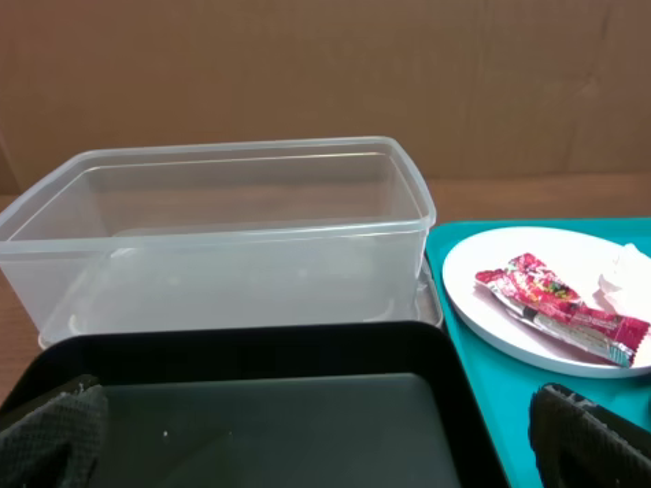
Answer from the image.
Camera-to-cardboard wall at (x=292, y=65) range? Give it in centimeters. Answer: roughly 54.9 centimetres
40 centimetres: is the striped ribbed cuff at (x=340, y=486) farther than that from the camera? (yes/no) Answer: I don't see any striped ribbed cuff in this image.
